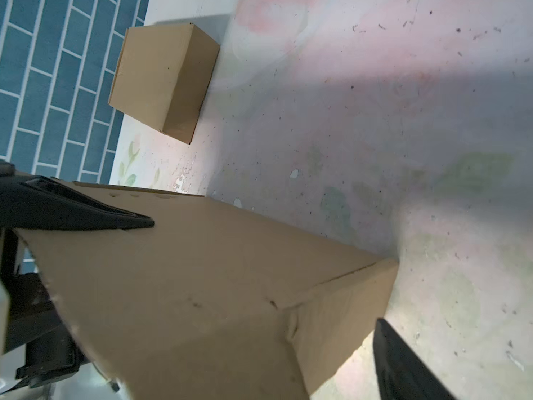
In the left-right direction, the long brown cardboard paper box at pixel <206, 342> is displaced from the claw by 28 mm left.
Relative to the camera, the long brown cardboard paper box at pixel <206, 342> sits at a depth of 82 mm.
